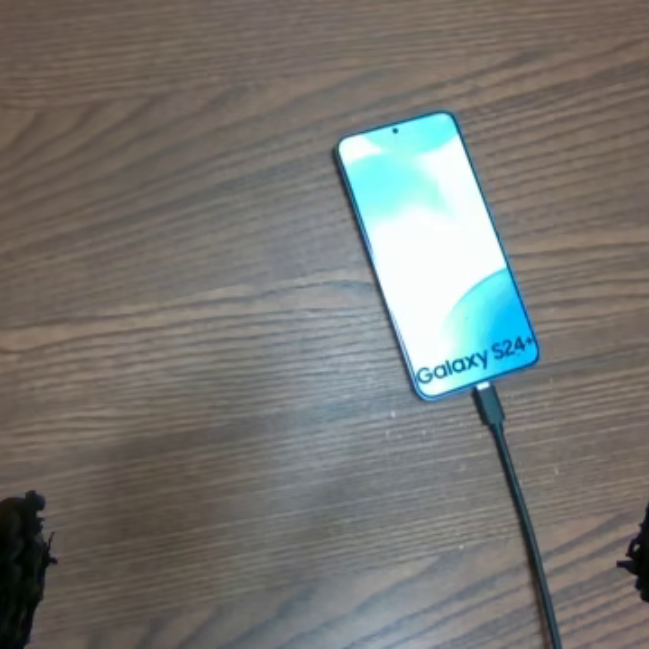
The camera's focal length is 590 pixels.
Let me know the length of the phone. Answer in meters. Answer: around 0.154 meters
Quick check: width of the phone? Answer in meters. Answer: around 0.074 meters
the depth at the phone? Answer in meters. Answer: around 0.327 meters
